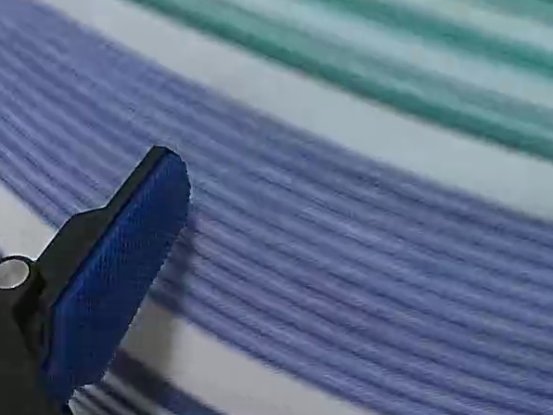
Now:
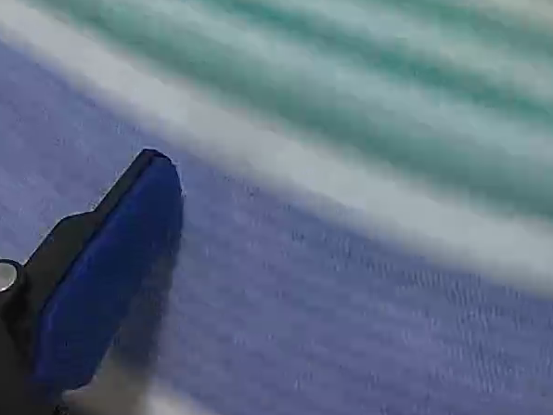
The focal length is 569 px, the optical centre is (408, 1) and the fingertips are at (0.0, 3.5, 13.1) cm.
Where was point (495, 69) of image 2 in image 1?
[452, 14]
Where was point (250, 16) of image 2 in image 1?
out of view
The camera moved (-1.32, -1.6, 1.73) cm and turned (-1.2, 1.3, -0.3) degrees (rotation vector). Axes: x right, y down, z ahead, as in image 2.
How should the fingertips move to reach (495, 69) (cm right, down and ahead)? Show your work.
Same point in image 1: (452, 14)
Lens distortion: small
Without the rotation = (452, 14) rotated by (1.2, -1.3, 0.3) degrees = (439, 2)
Disparity in y = 2 − 69 = -67 px
Pixels from centre = 2 − 1 = 1 px
Depth = (focal length × move down − pixels from centre × move ahead) / disparity = (569 × (-1.6) − 1 × 1.73) / (-67) = (-910.4 − 1.73) / (-67) = -912.13 / (-67) = 13.6 cm
Right of the camera = (x − centre x) × depth / focal length = (495 − 408) × 13.6 / 569 = 2.1 cm
Down from the camera = (y − centre y) × depth / focal length = (69 − 1) × 13.6 / 569 = 1.6 cm
Offset = (right, down, depth) − fingertips = (2.1, 1.6, 13.6) − (0.0, 3.5, 13.1) = (2.1, -1.9, 0.5) cm
Is that point where the fingertips would close? maybe
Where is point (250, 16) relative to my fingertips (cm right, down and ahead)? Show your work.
Same point in image 1: out of view, so can't triangulate
Depth by eye ≈ 14.5 cm
Right of the camera = (x − centre x) × depth / focal length = (250 − 408) × 14.5 / 569 = -4.0 cm
Down from the camera = (y − centre y) × depth / focal length = (16 − 1) × 14.5 / 569 = 0.4 cm
Offset = (right, down, depth) − fingertips = (-4.0, 0.4, 14.5) − (0.0, 3.5, 13.1) = (-4.0, -3.1, 1.4) cm
Is that point where the fingertips would close? no
